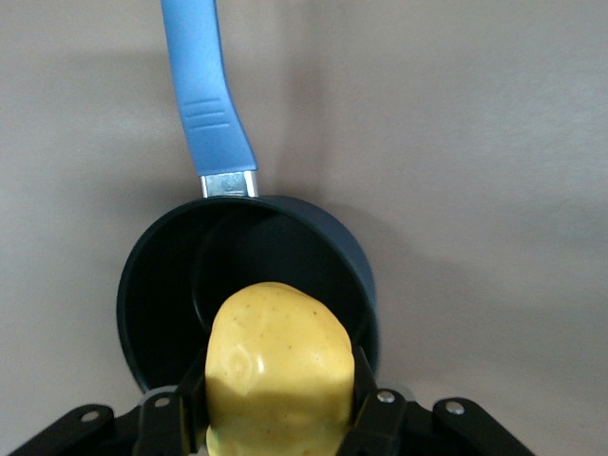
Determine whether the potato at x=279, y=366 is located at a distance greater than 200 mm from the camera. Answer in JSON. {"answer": false}
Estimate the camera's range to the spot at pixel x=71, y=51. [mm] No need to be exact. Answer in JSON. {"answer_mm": 314}
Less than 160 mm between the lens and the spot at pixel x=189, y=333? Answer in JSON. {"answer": false}
